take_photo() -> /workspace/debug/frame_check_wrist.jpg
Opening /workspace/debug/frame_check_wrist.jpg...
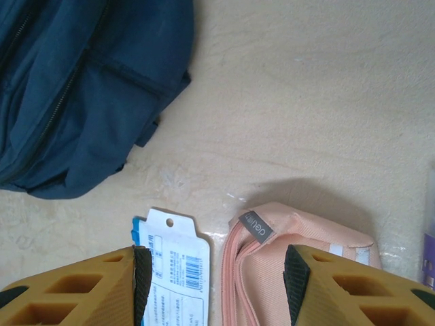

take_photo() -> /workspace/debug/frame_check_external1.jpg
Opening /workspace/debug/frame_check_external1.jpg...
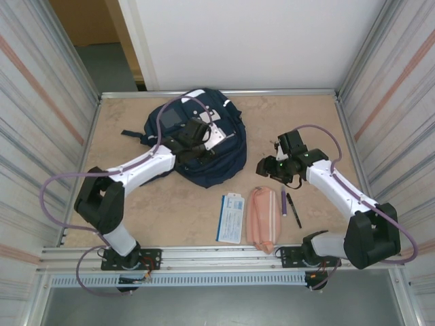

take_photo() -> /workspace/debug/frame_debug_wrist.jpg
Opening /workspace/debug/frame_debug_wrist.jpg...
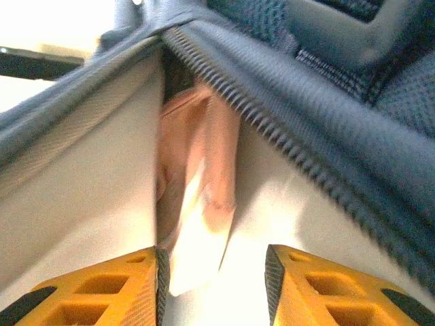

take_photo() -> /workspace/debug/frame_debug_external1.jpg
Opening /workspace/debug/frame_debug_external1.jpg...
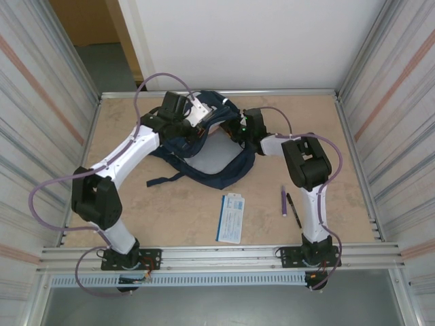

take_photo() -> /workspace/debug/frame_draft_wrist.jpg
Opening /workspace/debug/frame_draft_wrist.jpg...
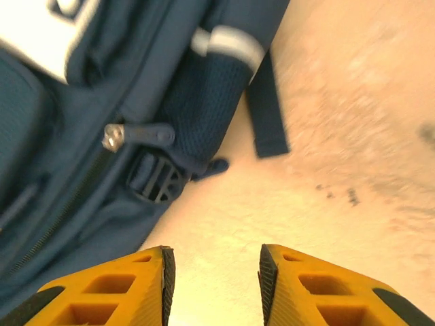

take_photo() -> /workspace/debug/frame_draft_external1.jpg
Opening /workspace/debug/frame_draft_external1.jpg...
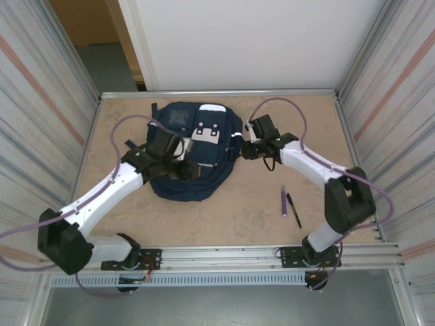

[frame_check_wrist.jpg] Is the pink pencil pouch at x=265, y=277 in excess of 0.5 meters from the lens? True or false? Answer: false
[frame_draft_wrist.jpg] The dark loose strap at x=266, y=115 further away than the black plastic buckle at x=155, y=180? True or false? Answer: true
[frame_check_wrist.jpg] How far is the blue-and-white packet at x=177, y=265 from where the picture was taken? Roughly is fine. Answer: roughly 0.24 meters
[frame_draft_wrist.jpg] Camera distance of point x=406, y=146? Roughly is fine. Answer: roughly 0.19 meters
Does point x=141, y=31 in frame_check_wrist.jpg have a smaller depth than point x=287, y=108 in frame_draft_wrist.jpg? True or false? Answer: true
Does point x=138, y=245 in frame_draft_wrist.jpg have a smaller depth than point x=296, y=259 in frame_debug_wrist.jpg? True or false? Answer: false
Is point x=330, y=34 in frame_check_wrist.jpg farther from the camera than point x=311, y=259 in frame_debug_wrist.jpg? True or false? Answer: true
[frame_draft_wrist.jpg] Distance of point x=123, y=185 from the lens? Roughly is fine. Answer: roughly 0.18 meters
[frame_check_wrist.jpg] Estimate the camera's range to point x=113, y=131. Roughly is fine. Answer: roughly 0.18 meters
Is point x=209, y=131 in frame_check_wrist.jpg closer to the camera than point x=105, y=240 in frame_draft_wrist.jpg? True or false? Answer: false
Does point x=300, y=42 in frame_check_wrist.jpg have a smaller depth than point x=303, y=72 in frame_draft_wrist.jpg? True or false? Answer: true
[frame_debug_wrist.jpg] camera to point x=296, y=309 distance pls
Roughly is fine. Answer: roughly 0.06 meters
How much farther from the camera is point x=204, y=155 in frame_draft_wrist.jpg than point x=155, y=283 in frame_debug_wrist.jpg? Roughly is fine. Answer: 0.09 meters
